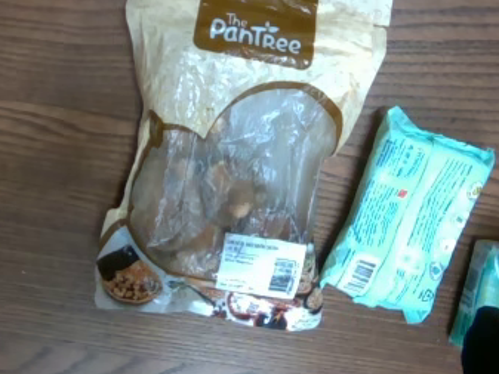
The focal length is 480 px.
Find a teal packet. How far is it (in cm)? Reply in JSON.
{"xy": [428, 170], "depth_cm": 29.2}
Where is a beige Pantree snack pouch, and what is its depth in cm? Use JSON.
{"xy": [259, 42], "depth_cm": 28.0}
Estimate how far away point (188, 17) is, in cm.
28.0
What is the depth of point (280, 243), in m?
0.286
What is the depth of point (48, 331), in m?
0.328
